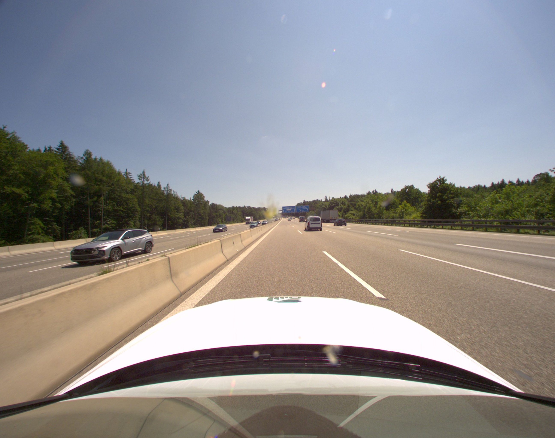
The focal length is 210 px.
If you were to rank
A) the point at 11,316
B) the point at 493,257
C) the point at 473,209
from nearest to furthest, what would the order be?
the point at 11,316
the point at 493,257
the point at 473,209

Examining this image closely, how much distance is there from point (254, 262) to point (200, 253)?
2.18m

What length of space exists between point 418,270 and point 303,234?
13820mm

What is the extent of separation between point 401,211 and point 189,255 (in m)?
47.2

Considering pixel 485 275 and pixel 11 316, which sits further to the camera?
pixel 485 275

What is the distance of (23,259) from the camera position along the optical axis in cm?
1506

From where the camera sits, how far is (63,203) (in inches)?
1937

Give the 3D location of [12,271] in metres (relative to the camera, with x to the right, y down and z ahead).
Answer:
(-13.30, 2.60, 10.28)

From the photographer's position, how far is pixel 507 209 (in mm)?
22888

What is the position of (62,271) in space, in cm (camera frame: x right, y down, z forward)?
(-972, 235, 922)

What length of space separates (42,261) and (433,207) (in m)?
44.4

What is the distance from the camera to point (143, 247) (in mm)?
13140

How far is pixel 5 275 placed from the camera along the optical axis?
9.22 m

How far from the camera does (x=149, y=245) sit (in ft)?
45.6

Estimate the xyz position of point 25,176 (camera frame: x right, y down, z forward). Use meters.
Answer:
(-50.74, -8.08, 41.20)

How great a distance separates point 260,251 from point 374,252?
17.0 ft

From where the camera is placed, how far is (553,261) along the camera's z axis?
21.6ft

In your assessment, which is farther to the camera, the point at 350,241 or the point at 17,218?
the point at 17,218

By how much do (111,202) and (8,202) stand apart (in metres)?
23.8

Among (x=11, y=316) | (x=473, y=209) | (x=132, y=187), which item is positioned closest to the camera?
(x=11, y=316)

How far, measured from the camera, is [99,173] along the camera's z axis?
5744 cm

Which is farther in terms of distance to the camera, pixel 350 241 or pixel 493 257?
pixel 350 241

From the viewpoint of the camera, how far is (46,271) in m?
9.39
